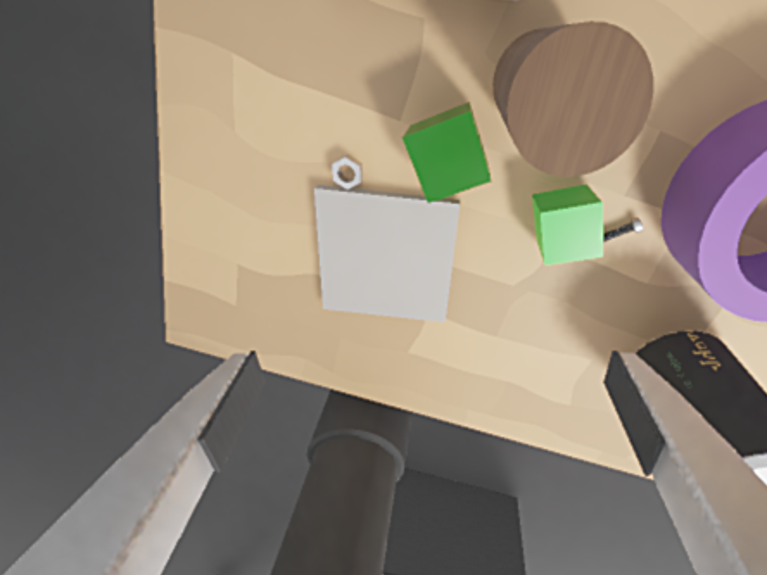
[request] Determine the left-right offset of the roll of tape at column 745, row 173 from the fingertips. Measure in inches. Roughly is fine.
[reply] right: 6 inches
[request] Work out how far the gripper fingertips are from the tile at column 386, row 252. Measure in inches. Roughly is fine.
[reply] 6 inches
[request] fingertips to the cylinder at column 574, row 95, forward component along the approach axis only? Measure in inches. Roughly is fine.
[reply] 3 inches
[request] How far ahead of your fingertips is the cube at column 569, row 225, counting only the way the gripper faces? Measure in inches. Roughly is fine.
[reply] 5 inches
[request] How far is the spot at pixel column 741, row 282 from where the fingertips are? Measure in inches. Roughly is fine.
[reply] 8 inches
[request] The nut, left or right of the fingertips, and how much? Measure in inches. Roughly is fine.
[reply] left: 2 inches
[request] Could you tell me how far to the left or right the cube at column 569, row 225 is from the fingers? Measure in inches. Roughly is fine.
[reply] right: 3 inches
